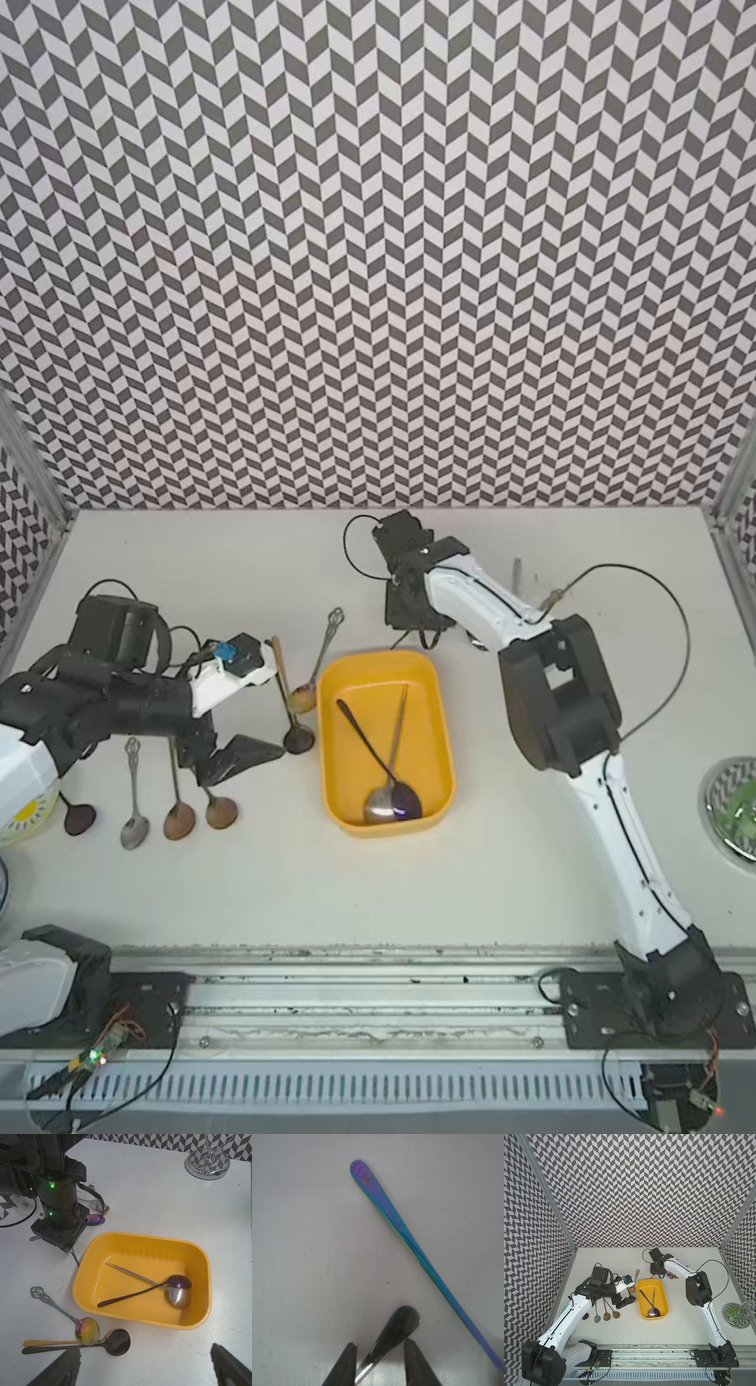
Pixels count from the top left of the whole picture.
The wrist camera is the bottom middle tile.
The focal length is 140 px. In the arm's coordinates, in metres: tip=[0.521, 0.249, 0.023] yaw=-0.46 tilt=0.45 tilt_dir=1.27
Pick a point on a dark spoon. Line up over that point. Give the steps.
Dark spoon: pixel (397, 1325)
Spot straight below the gripper: (372, 1340)
Offset right in the picture ≈ 0.017 m
Offset up in the picture ≈ 0.013 m
Picture right, in the arm's axes = (cos(yaw), sin(yaw)) = (cos(-0.46), sin(-0.46)) = (0.896, -0.444)
Picture up, in the arm's axes = (-sin(yaw), cos(yaw)) = (0.444, 0.896)
Move = offset right * picture right + offset up * picture up = 0.017 * (0.896, -0.444) + 0.013 * (0.444, 0.896) = (0.021, 0.004) m
Goal = tip + move = (0.521, 0.249) + (0.021, 0.004) = (0.542, 0.253) m
Distance to move = sqrt(0.021^2 + 0.004^2) = 0.021 m
Already lined up (within 0.02 m)? 0.021 >= 0.02, so no
